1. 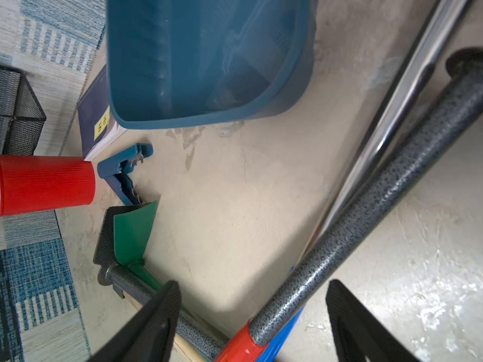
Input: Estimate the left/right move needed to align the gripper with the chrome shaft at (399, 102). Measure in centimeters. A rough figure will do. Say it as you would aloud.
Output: right: ten centimetres
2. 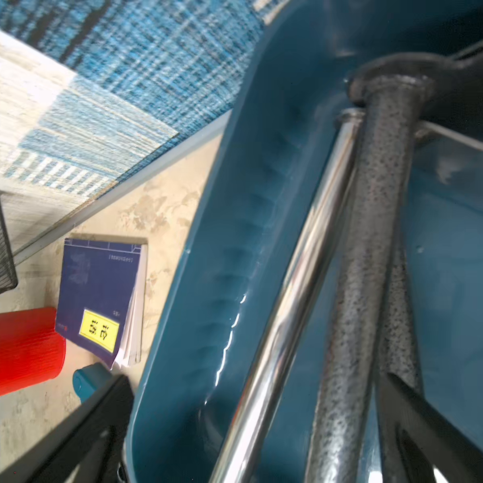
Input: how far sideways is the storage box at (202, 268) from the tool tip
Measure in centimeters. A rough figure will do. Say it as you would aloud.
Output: left: four centimetres
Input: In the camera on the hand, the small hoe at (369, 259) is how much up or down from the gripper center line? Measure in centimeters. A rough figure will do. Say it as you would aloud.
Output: up: three centimetres
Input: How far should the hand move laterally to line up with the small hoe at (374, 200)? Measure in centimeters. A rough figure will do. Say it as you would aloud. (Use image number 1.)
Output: right: eight centimetres
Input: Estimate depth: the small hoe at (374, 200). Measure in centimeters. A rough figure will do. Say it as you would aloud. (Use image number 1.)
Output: thirteen centimetres
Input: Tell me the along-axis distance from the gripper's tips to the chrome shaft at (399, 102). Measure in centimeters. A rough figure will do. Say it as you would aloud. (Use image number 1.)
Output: nine centimetres
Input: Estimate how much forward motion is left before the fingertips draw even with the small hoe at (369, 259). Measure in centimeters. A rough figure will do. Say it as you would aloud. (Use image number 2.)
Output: three centimetres
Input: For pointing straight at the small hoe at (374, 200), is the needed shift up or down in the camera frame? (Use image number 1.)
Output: up
